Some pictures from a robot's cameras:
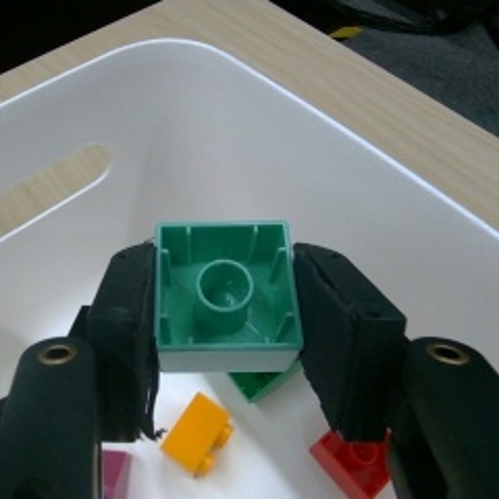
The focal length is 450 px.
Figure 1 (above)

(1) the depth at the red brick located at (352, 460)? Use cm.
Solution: 21 cm.
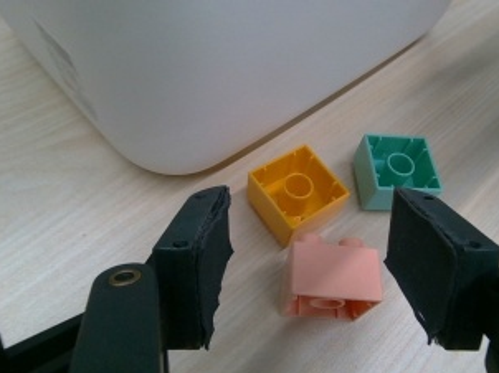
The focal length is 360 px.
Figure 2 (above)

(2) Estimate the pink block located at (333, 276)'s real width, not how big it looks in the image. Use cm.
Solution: 3 cm.
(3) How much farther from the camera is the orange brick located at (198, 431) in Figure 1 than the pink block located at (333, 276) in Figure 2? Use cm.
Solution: 9 cm.
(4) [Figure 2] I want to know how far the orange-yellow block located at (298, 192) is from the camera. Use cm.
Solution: 16 cm.
